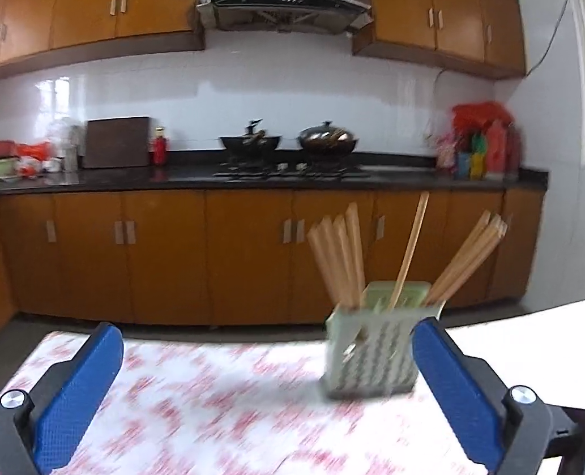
What's the camera depth reading for the point at (421, 445) (m)? Tell me briefly.
Somewhere near 0.34 m.
What's the camera depth reading for the point at (458, 181) (m)? Tell me briefly.
Somewhere near 1.69 m.
What's the camera depth reading for the kitchen counter seen at (212, 181) (m)? Tell me briefly.
Somewhere near 1.44 m.
What's the camera depth reading for the pale green slotted utensil holder seen at (368, 342) (m)? Tell me briefly.
Somewhere near 0.39 m.
What's the camera depth reading for the point at (269, 119) (m)? Tell me briefly.
Somewhere near 1.94 m.
What's the camera depth reading for the floral tablecloth seen at (212, 466) (m)? Tell me briefly.
Somewhere near 0.31 m.
